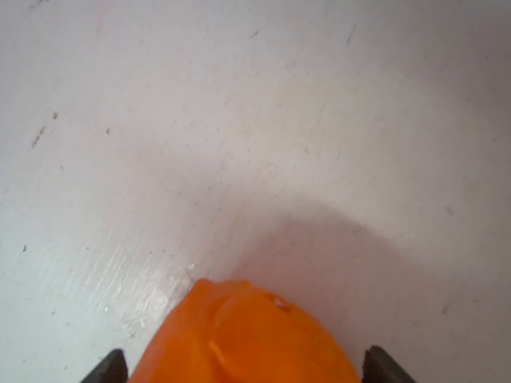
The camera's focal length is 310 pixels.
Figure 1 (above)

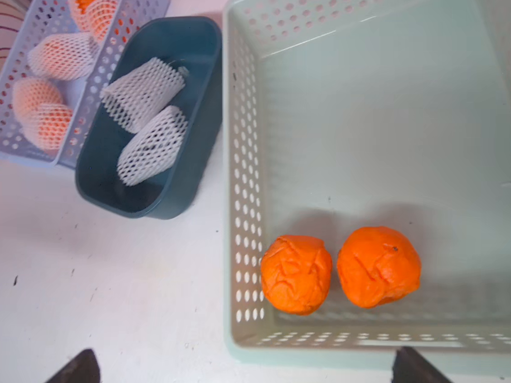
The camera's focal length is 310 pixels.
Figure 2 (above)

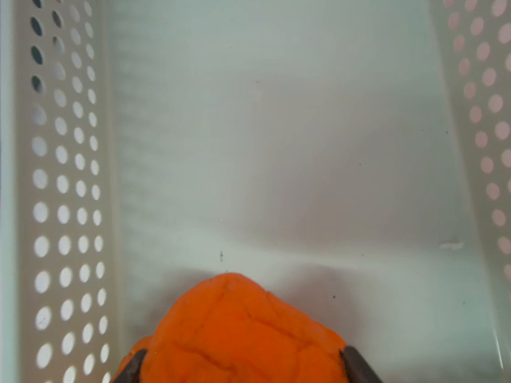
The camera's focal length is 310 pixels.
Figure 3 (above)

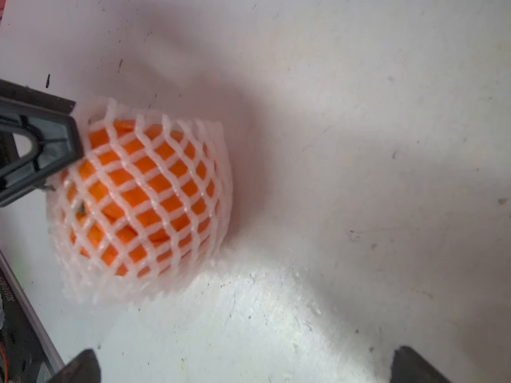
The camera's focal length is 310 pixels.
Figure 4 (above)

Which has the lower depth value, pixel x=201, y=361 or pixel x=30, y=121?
pixel x=30, y=121
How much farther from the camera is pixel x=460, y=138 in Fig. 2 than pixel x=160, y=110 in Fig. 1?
17.1 cm
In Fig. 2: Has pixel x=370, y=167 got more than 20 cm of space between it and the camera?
yes
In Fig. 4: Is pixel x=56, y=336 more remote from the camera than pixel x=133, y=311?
yes
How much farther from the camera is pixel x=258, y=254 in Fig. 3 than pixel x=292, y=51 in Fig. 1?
8.7 cm
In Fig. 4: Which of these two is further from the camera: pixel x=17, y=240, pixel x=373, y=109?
pixel x=17, y=240
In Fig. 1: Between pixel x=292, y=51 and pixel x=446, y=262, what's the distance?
8.6 cm
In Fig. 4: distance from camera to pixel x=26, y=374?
27.0 cm
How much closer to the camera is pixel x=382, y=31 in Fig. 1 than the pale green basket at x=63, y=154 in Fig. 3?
5.4 cm
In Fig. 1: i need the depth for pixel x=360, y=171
10.7 cm
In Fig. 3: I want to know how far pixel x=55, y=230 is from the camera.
14.7 cm
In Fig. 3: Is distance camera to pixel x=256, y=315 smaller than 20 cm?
yes
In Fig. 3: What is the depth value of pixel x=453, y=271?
19.4 cm
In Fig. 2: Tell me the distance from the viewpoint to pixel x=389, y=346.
20.2 cm
